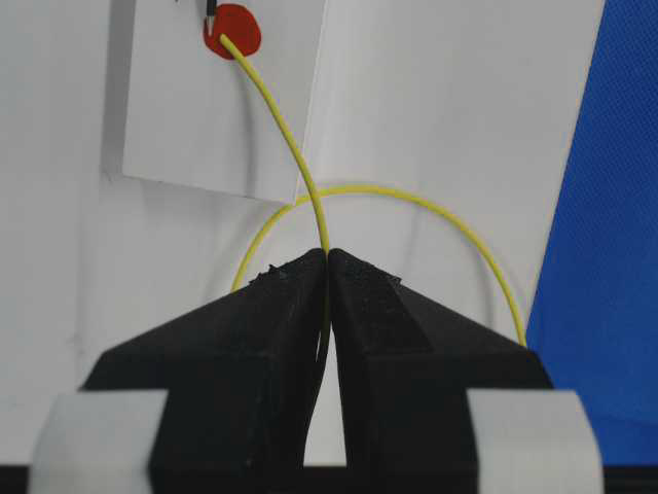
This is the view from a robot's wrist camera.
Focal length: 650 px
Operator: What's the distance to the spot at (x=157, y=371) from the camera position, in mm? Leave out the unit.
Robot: 73
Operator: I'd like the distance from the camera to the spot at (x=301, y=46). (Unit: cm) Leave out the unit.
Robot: 19.0
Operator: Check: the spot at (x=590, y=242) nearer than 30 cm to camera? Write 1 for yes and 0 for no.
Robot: 1
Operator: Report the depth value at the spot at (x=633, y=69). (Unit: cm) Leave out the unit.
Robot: 21.7
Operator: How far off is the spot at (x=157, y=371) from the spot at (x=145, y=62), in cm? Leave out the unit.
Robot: 14.0
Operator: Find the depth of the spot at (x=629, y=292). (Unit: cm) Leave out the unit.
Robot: 23.7
